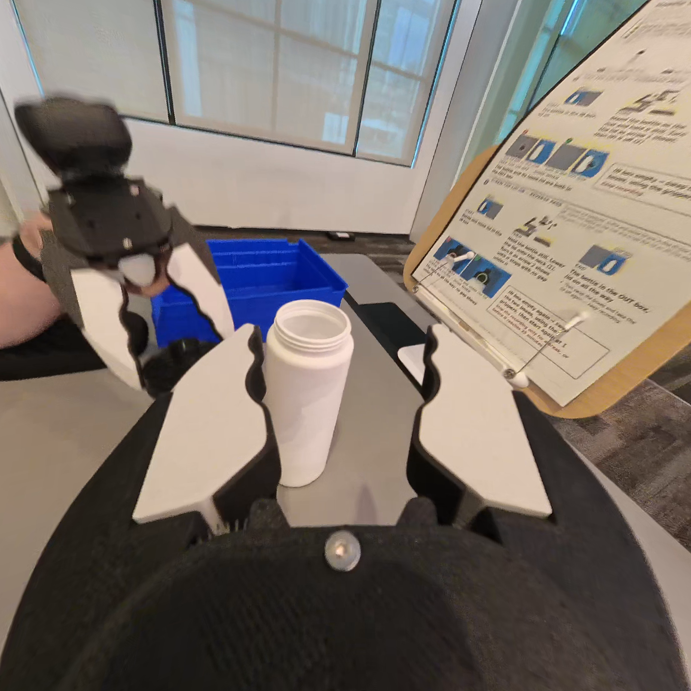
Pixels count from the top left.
- whats closer to the camera point (600, 177) or point (669, 277)
= point (669, 277)
- Is point (15, 213) in front of point (556, 285), as seen from the camera?
= nope
- Depth reading at point (285, 113) (cm)? Number only.
= 248.9
- Can you tell me whether point (89, 410) or point (657, 150) is closer to the camera?
= point (657, 150)
